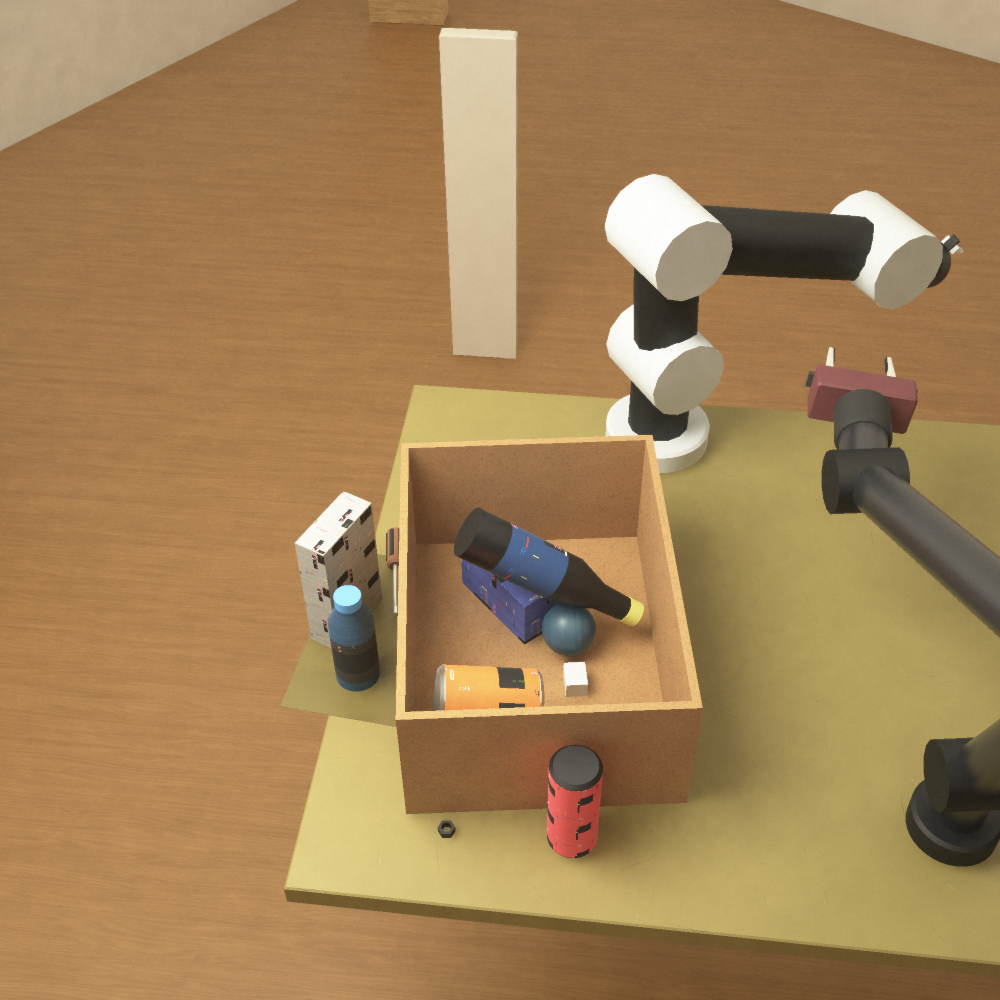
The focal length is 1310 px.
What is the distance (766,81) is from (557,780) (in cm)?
333.0

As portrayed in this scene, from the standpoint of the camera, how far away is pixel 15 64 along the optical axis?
3.749 metres

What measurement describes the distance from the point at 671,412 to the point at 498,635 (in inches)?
14.88

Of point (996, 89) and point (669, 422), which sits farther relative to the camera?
point (996, 89)

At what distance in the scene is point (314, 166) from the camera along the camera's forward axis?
3.752 metres

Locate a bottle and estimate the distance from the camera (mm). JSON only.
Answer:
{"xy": [353, 641], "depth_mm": 1441}

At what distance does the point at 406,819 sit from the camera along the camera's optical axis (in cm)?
138.5

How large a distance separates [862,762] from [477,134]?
5.607 ft

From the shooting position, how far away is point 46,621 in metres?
2.552

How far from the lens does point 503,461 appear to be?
61.78 inches

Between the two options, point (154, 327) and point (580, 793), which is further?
point (154, 327)

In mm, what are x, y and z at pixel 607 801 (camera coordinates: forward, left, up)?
(1388, -114, -321)

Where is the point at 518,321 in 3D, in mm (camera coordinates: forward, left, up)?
(3222, -46, 441)

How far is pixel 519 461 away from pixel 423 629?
232mm

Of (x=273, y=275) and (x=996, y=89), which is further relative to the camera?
(x=996, y=89)

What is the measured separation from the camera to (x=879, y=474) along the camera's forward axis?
54.72 inches

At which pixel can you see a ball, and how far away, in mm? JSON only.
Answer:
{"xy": [568, 630], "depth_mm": 1492}

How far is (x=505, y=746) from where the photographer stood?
4.295 ft

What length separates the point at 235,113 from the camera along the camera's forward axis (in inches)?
156.54
